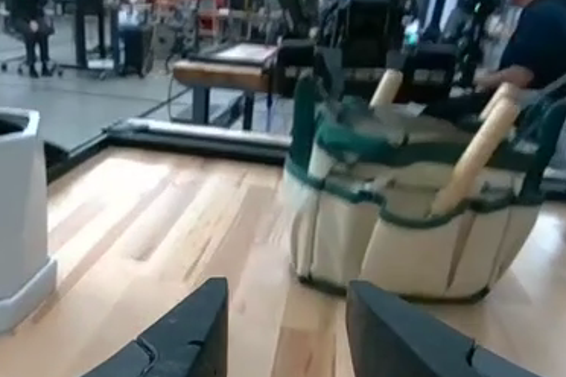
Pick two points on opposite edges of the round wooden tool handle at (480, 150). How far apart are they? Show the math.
Physical size ≈ 9.5 cm
Endpoints: (438, 213), (513, 102)
Size in the image = sqrt((513 - 438)^2 + (213 - 102)^2) = 134 px
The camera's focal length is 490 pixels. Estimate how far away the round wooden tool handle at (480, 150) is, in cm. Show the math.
Distance = focal length * physical size / size in the image = 490 * 9.5 / 134 = 34.7 cm
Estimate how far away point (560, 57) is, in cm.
179.3
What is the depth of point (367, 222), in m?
0.403
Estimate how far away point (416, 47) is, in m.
0.516
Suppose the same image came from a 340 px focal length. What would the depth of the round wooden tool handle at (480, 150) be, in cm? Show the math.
Distance = focal length * physical size / size in the image = 340 * 9.5 / 134 = 24.1 cm
